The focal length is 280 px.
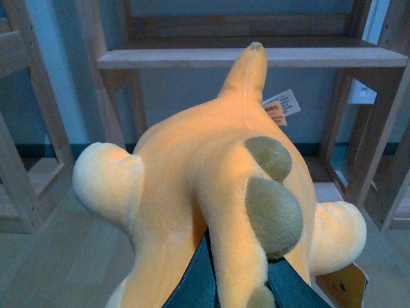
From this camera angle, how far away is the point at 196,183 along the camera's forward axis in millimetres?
97

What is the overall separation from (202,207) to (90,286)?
2.446 feet

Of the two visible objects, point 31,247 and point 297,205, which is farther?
point 31,247

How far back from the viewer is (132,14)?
889mm

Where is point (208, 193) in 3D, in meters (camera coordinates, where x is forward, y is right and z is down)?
(0.079, 0.001, 0.011)

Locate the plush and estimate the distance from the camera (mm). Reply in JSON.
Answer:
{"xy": [191, 171], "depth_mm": 109}

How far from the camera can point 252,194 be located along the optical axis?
0.07m

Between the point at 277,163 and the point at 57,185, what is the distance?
1.09 metres

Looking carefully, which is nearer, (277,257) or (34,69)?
(277,257)

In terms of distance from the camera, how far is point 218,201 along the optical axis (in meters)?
0.07

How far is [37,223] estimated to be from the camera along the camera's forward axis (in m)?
0.89

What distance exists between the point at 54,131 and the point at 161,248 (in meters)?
1.05

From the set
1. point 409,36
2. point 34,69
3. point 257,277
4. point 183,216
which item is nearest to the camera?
point 257,277

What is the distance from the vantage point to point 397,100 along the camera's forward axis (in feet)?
2.12

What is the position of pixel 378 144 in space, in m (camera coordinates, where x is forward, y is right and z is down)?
(0.706, 0.449, -0.026)

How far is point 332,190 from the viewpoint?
0.93 meters

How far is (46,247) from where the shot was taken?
787 mm
